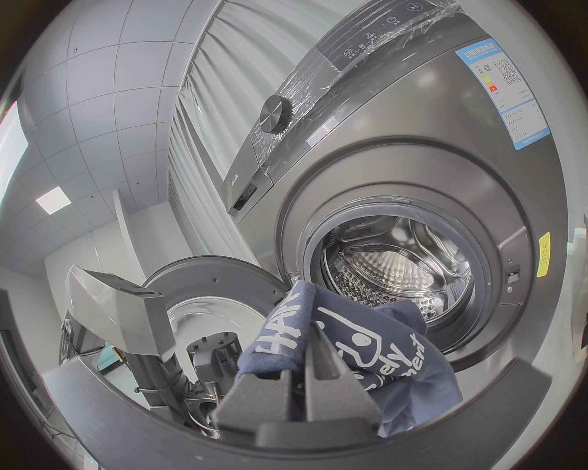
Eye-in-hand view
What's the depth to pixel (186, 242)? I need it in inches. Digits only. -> 129.3
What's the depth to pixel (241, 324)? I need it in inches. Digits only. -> 11.6
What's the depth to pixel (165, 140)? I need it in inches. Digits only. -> 74.6
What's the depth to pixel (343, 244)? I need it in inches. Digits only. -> 23.0
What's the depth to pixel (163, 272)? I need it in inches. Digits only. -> 10.3
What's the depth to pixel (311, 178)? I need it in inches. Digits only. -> 8.8
